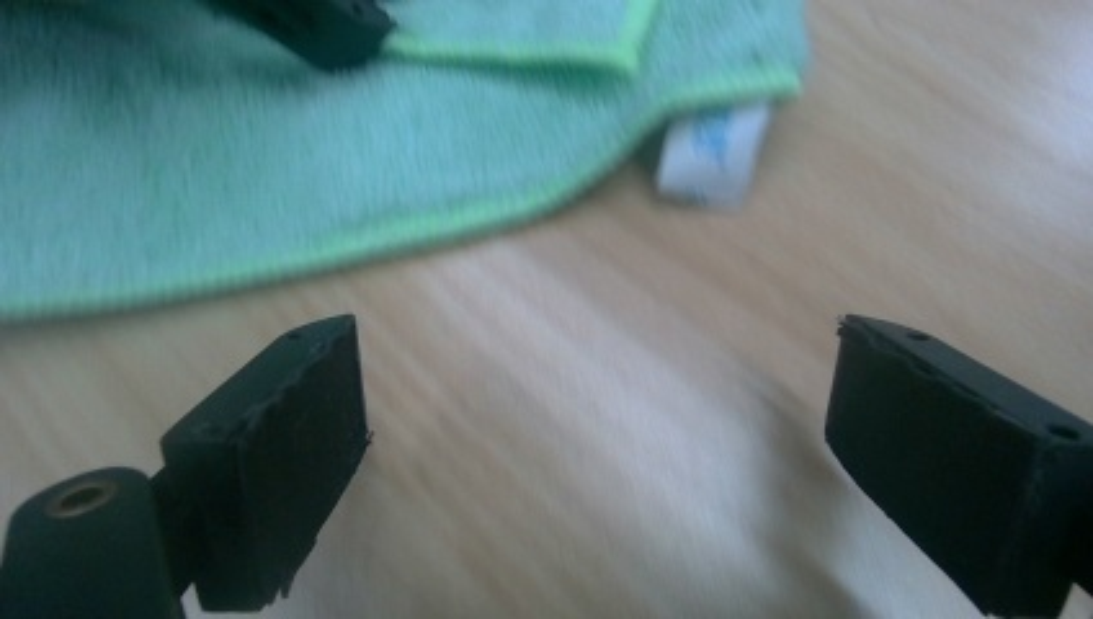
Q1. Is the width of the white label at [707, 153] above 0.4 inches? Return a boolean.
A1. True

